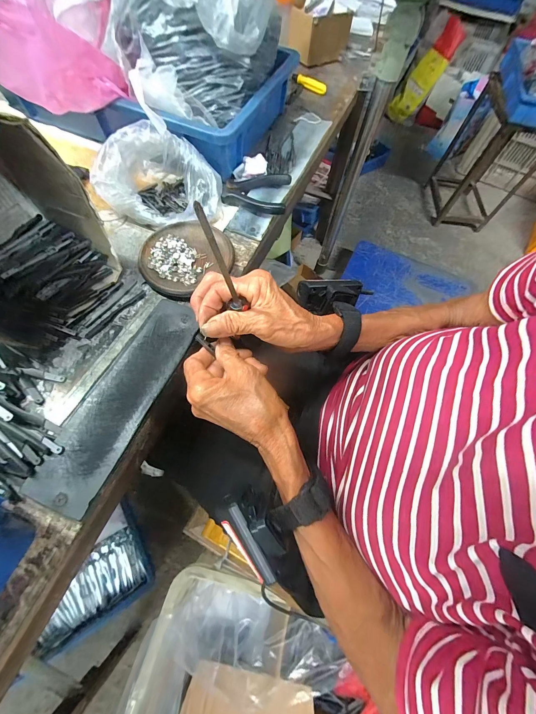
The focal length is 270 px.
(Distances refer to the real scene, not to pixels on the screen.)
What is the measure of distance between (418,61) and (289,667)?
2628 mm

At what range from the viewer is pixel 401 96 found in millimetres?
1643

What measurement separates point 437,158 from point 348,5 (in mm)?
1004

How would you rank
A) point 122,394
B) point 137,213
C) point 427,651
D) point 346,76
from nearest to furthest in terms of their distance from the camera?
point 427,651, point 122,394, point 137,213, point 346,76

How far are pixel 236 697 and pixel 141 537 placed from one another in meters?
0.380

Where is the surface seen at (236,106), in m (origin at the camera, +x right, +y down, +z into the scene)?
(-0.046, -0.367, 0.400)

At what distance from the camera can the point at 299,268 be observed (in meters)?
1.122

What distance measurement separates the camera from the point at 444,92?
1.600 m

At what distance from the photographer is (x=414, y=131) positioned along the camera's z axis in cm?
171.0

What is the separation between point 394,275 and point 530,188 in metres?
1.088

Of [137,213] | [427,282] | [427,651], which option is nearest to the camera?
[427,651]

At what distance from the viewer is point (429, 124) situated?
1752mm

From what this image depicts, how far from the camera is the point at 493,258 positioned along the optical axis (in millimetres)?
1243

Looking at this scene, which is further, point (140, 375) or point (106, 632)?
point (106, 632)

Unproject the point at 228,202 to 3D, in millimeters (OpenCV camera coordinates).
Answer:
(-56, -221, 390)

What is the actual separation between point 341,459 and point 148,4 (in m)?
0.587

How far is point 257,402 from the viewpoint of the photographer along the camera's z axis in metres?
0.214

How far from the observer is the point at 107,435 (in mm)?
243

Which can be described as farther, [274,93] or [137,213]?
[274,93]

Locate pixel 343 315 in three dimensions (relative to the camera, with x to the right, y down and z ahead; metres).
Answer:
(0.077, -0.042, 0.276)

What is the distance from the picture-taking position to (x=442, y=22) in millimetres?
1464

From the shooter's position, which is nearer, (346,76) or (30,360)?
(30,360)

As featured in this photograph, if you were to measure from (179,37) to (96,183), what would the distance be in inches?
8.85
